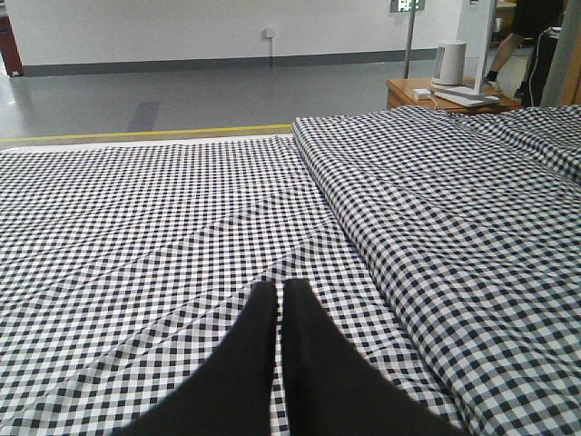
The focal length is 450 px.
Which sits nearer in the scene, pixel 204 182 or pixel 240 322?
pixel 240 322

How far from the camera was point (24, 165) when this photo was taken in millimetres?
1330

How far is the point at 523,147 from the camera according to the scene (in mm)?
1247

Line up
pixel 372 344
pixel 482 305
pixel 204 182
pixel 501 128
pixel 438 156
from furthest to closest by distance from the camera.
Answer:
pixel 501 128
pixel 204 182
pixel 438 156
pixel 372 344
pixel 482 305

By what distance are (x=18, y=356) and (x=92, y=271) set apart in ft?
0.697

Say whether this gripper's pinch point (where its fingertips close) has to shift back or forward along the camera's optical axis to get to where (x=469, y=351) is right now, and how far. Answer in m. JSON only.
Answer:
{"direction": "forward", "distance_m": 0.461}

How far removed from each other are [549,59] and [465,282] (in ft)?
6.380

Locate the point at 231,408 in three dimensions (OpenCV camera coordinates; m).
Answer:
(-0.007, 0.029, 0.064)

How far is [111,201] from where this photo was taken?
1125 mm

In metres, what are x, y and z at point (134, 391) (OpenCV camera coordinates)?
(-0.201, 0.265, 0.622)

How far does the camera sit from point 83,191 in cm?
117.5

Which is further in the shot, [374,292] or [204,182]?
[204,182]

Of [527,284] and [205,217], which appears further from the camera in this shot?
[205,217]

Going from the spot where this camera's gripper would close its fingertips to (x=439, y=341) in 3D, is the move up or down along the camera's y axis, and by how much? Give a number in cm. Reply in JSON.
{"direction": "down", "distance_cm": 16.5}

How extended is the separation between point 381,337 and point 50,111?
11.839 feet

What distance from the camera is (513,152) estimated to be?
43.49 inches

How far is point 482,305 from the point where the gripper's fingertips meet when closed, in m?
0.605

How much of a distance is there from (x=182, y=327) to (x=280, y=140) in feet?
2.826

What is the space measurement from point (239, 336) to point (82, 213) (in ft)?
3.563

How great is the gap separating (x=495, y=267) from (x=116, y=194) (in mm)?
882

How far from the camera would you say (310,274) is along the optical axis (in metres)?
0.851

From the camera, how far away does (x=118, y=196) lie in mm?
1145

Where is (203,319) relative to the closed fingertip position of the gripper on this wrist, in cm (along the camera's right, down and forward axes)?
(-12.7, 16.7, 61.7)

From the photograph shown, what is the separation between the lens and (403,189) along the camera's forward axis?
96.8cm

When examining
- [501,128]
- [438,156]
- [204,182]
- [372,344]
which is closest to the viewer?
[372,344]

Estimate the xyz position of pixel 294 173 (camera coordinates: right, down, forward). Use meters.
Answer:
(0.037, -0.069, 1.235)

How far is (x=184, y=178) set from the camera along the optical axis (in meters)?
1.233
